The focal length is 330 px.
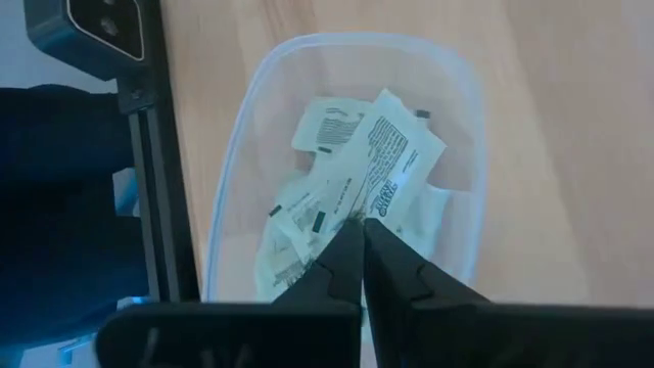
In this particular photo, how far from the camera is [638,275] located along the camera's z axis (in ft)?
0.465

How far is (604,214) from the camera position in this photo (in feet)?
0.482

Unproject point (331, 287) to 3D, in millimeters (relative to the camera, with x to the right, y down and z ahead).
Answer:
(1, 20, 63)

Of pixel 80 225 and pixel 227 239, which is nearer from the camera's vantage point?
pixel 227 239

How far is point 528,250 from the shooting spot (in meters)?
0.152

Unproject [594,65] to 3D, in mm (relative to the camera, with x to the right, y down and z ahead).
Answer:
(126, -56, 154)

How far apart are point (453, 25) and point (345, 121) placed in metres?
0.077

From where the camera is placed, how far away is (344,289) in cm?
6.2

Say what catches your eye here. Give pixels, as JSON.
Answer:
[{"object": "white packet", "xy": [383, 168]}]

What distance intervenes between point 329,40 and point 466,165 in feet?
0.327

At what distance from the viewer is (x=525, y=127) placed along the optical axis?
0.158 m

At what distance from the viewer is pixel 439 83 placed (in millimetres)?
169

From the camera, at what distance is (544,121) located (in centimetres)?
15.6

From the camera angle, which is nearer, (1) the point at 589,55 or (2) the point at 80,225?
(1) the point at 589,55

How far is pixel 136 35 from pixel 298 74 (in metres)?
0.096

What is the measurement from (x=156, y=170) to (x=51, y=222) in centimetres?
39.9

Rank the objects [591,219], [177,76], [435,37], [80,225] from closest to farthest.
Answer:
[591,219] < [435,37] < [177,76] < [80,225]

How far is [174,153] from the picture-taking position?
0.648ft
